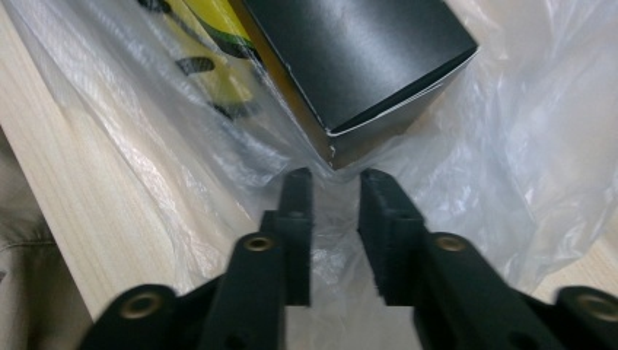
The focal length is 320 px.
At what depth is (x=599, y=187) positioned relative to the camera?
0.130 meters

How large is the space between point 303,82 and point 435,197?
0.068m

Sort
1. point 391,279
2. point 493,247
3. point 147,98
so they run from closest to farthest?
point 391,279 → point 493,247 → point 147,98

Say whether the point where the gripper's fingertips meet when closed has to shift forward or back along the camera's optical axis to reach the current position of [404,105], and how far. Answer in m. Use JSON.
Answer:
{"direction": "back", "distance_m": 0.019}

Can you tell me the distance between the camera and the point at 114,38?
0.467 ft

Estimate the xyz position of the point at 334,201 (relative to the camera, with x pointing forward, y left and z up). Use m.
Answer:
(0.118, -0.010, -0.010)

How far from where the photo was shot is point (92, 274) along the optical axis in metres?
0.134

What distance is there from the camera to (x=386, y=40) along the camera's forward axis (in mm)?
88

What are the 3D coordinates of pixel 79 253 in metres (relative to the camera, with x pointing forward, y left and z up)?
(0.136, 0.099, -0.034)

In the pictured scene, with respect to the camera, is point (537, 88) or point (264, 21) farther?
point (537, 88)

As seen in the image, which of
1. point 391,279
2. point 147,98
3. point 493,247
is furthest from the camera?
point 147,98

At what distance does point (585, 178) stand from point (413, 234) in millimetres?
110

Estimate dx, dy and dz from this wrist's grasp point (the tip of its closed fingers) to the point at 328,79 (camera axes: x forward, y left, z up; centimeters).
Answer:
(-2.5, 0.3, 3.3)

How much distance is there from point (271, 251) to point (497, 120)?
0.123 m

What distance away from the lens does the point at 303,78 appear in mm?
88

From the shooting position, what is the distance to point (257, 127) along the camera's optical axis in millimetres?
121

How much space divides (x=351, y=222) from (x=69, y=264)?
0.402 feet

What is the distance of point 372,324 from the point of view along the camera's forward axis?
0.351ft

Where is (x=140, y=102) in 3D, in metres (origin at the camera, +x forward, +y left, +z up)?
(0.142, 0.076, 0.032)

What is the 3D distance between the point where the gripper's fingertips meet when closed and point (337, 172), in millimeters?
11

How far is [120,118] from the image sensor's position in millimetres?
144

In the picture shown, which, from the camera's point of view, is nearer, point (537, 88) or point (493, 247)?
point (493, 247)

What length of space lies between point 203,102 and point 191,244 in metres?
0.059

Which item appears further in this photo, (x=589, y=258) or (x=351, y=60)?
(x=589, y=258)

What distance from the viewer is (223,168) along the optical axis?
4.91 inches

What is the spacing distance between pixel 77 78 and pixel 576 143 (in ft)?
0.746

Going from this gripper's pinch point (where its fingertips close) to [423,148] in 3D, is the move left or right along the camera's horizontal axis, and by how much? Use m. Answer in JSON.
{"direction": "right", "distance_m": 0.036}
